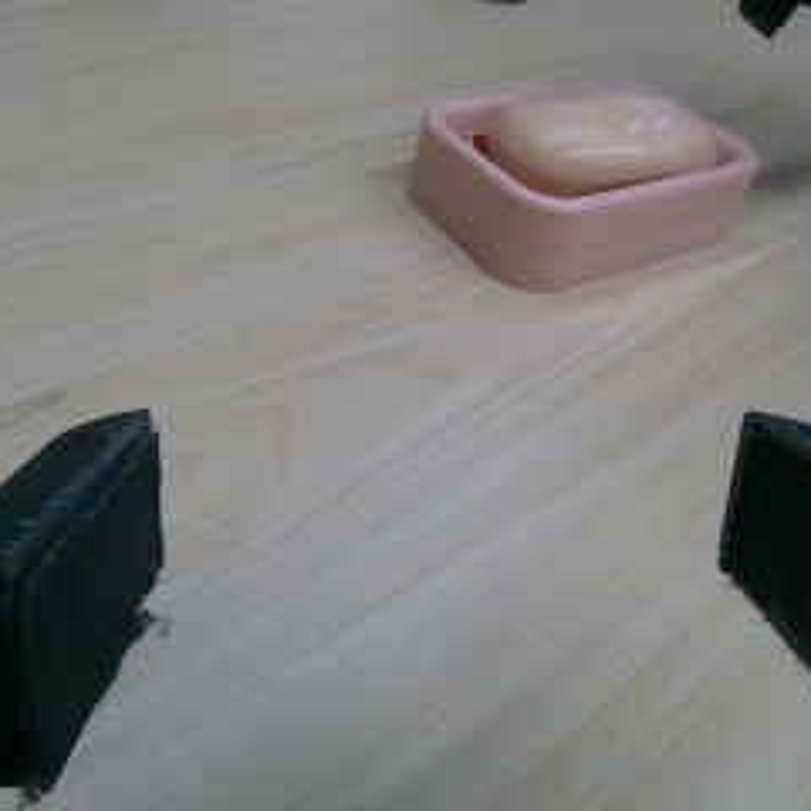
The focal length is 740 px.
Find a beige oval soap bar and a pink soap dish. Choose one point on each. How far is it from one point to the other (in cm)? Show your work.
Beige oval soap bar: pixel (586, 143), depth ≈ 26.3 cm
Pink soap dish: pixel (549, 244), depth ≈ 25.3 cm
Difference in the image plane ≈ 4.2 cm
Depth difference = 26.3 − 25.3 = 1.0 cm
Straight-line distance = √(difference in the image plane² + depth difference²) = √(4.2² + 1.0²) = 4.3 cm
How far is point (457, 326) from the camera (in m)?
0.25
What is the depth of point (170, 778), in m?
0.14
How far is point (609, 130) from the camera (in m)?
0.27
